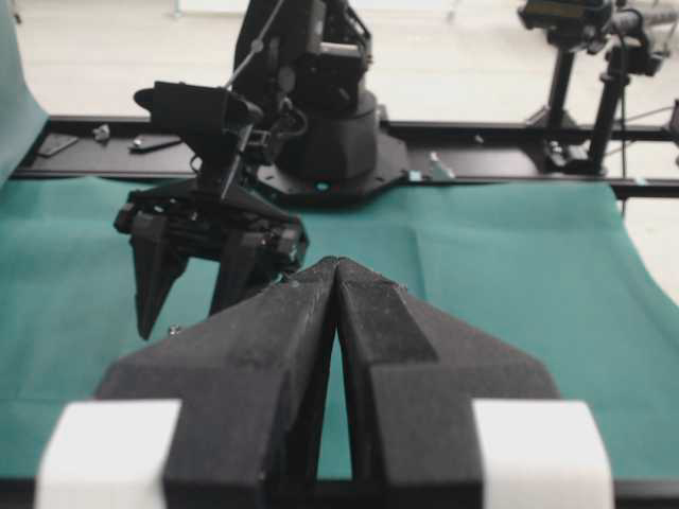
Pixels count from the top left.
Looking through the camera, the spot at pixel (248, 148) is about 43.9 cm away.
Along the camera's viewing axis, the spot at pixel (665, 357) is 53.3 cm out.
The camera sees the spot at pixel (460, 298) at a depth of 58.1 cm.
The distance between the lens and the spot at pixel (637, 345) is 54.4 cm.
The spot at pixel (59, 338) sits 53.2 cm from the camera.
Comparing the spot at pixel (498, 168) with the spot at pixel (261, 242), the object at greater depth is the spot at pixel (498, 168).
